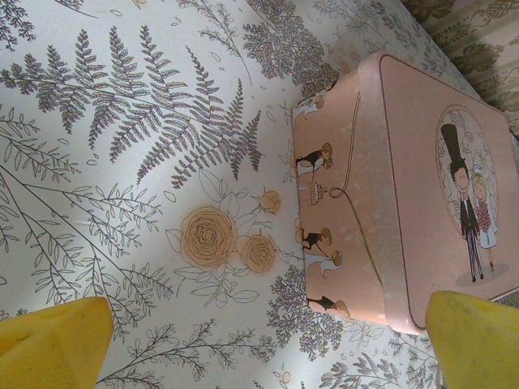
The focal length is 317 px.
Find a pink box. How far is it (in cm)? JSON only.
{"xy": [406, 186], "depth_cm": 19.5}
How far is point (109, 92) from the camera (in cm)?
18.2
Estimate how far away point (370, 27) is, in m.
0.365
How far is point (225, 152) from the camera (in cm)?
22.2
